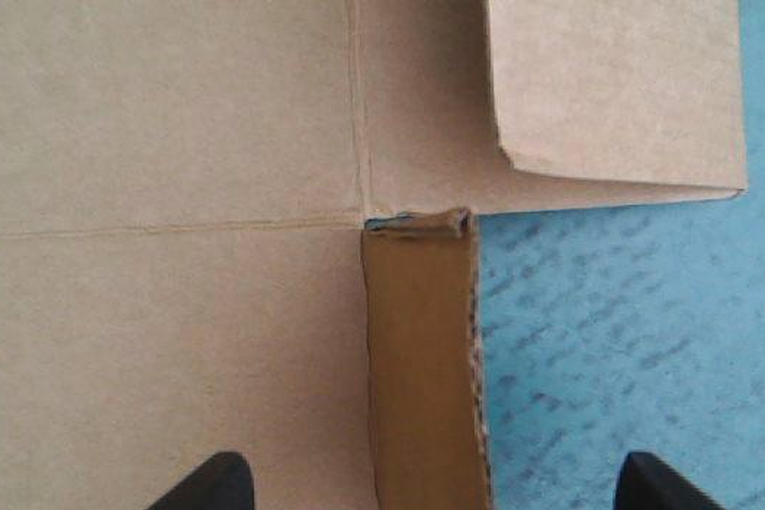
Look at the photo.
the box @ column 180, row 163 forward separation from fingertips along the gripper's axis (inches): 3.5
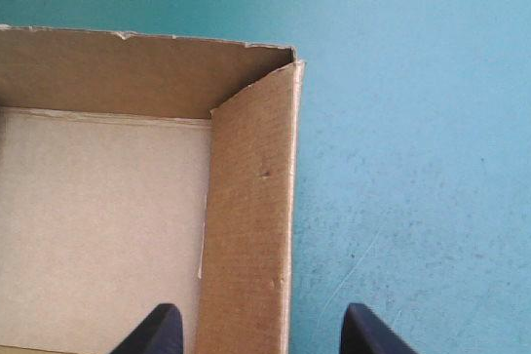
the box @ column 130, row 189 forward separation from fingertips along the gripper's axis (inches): 7.9
